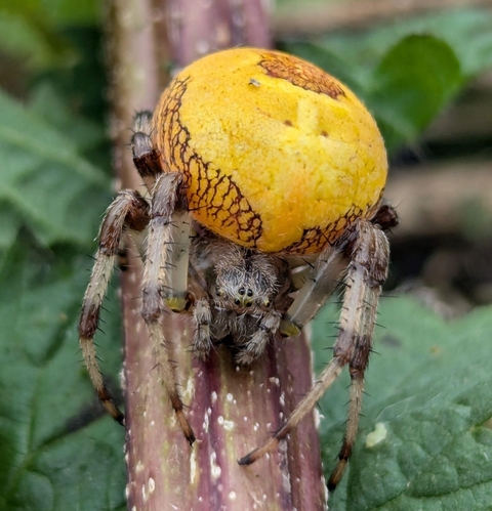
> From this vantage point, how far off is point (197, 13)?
The depth of point (197, 13) is 7.4cm.
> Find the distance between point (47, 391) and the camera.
By my estimate, point (47, 391) is 6.2cm from the camera.
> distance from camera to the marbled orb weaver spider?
The camera sees the marbled orb weaver spider at a depth of 5.7cm.
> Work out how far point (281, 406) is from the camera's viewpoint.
From the lens, point (281, 406) is about 5.7cm away.
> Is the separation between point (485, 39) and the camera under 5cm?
Nope
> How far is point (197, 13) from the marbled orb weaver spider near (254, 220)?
The 3D distance between point (197, 13) and the marbled orb weaver spider near (254, 220) comes to 2.3cm.
